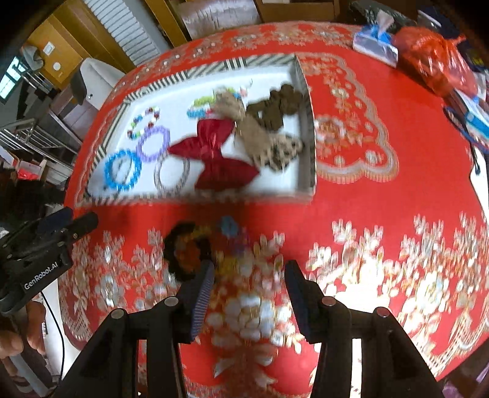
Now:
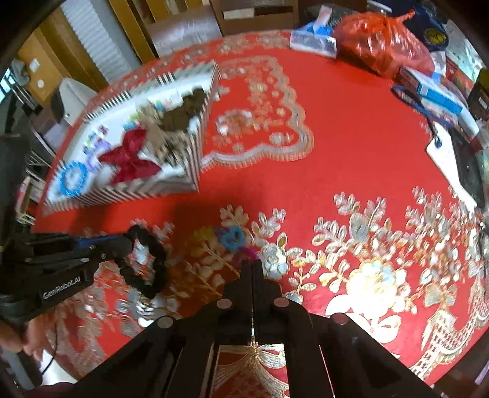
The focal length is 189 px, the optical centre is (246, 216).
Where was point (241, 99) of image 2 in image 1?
[328, 104]
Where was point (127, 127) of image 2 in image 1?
[194, 113]
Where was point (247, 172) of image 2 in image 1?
[351, 189]
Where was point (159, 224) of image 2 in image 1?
[268, 233]
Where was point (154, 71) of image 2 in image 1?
[202, 52]
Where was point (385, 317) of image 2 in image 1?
[433, 315]
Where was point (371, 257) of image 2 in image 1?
[432, 269]
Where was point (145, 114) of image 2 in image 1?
[225, 102]
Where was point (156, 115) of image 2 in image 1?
[241, 106]
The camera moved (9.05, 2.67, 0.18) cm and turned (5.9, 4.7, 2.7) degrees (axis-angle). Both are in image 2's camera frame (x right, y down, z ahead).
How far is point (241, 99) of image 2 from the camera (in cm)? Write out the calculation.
Same point in image 1: (328, 104)
Lens distortion: too large to triangulate
Estimated depth ≈ 22.2 cm
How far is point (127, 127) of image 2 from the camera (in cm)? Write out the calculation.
Same point in image 1: (194, 113)
Lens distortion: too large to triangulate
Estimated depth ≈ 24.5 cm
